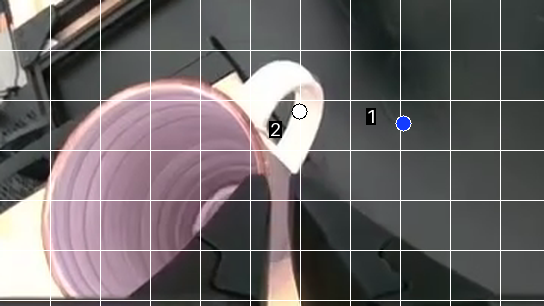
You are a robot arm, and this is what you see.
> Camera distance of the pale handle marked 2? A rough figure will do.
218 millimeters
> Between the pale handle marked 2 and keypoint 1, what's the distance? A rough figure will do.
209 millimeters
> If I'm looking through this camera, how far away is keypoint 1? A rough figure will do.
404 millimeters
